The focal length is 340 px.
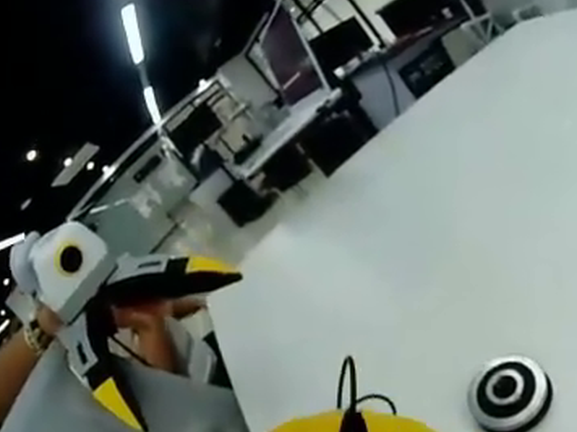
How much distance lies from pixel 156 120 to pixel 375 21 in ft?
11.885

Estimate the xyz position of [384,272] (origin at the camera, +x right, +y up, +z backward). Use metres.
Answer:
(0.086, -0.051, -0.295)

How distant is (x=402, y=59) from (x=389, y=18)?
1497 millimetres

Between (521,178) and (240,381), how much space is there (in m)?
0.334

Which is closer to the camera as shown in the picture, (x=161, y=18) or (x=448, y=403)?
(x=448, y=403)

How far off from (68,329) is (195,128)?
12.219ft

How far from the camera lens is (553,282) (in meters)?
0.163

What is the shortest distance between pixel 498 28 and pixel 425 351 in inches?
97.78

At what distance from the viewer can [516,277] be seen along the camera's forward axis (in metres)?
0.189

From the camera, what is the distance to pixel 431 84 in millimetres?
1984

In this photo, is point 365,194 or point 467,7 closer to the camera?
point 365,194

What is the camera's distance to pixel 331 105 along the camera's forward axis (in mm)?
670

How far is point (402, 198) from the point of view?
38.2 centimetres

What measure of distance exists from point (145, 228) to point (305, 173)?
2.961m

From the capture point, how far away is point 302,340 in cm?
29.9

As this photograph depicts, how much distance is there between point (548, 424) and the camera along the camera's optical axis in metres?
0.104

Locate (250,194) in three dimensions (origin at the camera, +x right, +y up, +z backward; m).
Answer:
(-0.434, 0.237, -3.860)

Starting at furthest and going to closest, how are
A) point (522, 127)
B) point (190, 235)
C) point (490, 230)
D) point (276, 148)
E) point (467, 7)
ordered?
point (190, 235)
point (467, 7)
point (276, 148)
point (522, 127)
point (490, 230)

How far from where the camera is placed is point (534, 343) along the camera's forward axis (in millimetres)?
144

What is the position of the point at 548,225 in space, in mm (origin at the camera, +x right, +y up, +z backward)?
(188, -4, -198)

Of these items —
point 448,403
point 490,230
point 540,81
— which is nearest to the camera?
point 448,403

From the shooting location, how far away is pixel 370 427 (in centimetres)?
8.1

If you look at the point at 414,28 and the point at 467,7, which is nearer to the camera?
the point at 467,7
